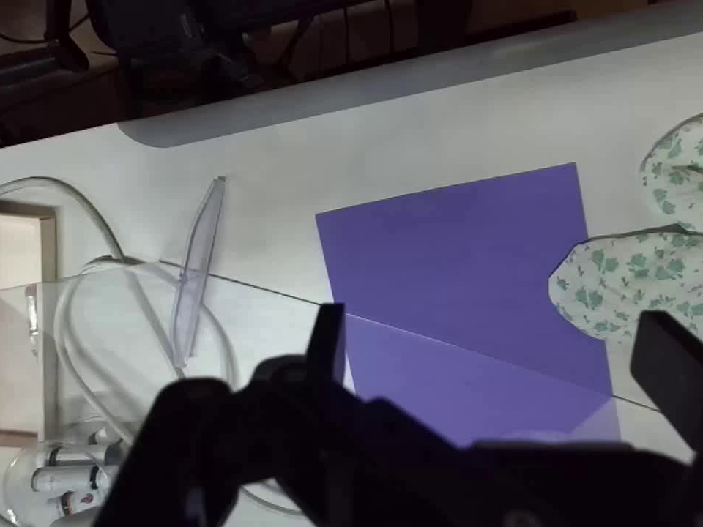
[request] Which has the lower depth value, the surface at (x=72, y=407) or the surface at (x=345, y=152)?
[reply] The surface at (x=345, y=152).
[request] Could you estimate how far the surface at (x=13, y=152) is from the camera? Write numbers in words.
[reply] Fifty-eight centimetres.
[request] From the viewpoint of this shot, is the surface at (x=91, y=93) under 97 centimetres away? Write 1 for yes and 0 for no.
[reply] 0
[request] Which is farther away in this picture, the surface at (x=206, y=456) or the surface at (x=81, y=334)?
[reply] The surface at (x=81, y=334).
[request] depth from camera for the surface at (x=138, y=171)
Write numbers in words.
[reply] Fifty-six centimetres.
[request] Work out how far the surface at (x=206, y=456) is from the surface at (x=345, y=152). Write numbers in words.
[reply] Forty-six centimetres.
